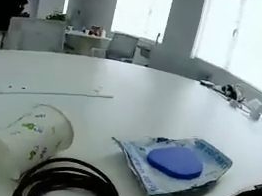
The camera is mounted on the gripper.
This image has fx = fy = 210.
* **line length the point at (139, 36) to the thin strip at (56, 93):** 374.4 cm
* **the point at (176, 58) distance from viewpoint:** 314.0 cm
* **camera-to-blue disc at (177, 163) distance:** 31.0 cm
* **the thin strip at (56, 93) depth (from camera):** 46.9 cm
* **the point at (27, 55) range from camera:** 81.4 cm
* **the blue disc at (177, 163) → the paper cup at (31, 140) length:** 21.8 cm
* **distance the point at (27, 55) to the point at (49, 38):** 82.2 cm
